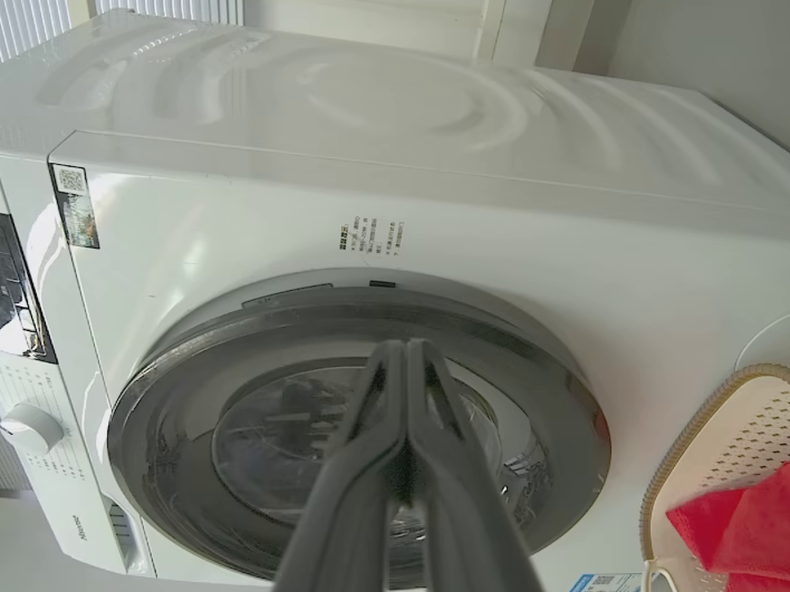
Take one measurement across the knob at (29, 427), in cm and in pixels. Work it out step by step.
Actual size ≈ 5.3 cm
Endpoints: (11, 410), (50, 448)
Size in the image = √((50 − 11)² + (448 − 410)²) = 54 px
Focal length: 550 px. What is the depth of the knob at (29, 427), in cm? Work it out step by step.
Distance from the camera = focal length × actual size ÷ size in the image = 550 × 5.3 ÷ 54 = 54.0 cm
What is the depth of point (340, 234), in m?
0.398
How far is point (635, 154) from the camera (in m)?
0.484
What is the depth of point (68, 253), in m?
0.412
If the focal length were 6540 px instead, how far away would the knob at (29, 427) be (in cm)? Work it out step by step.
Distance from the camera = focal length × actual size ÷ size in the image = 6540 × 5.3 ÷ 54 = 641.9 cm
